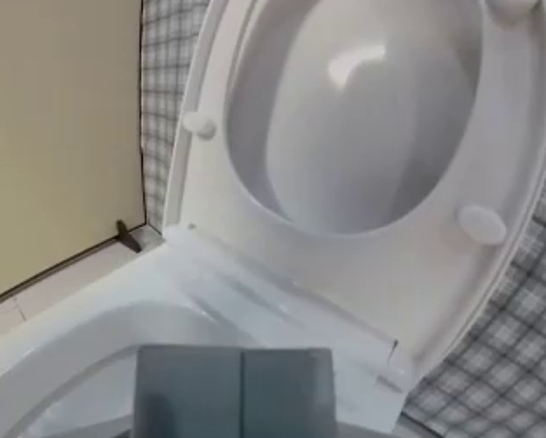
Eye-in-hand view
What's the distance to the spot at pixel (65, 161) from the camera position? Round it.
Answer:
Approximately 30 in.
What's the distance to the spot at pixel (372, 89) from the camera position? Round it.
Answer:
Approximately 11 in.
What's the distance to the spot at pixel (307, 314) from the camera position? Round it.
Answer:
Approximately 11 in.
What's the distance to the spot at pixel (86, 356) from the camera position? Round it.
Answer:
Approximately 9 in.
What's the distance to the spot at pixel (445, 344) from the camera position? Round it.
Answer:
Approximately 8 in.
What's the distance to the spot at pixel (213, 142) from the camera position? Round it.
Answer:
Approximately 12 in.
